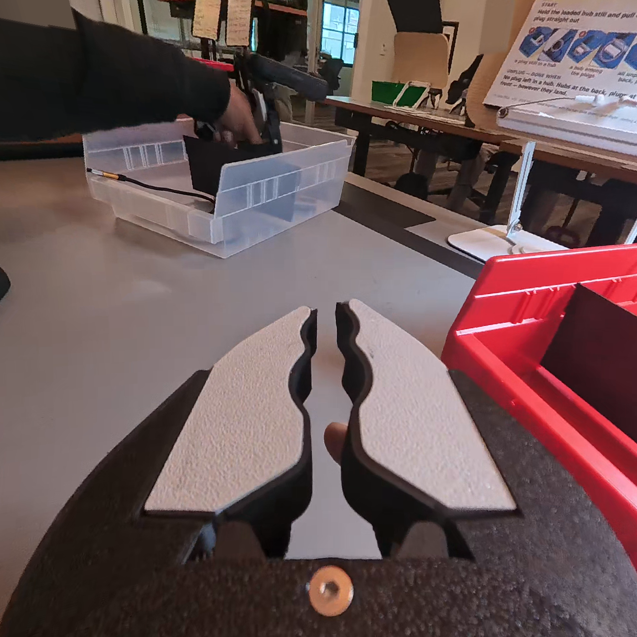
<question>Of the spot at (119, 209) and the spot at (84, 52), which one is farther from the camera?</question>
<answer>the spot at (119, 209)</answer>
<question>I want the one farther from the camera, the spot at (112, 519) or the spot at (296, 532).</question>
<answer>the spot at (296, 532)</answer>
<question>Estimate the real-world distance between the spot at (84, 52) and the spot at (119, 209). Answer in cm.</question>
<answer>16.0 centimetres</answer>
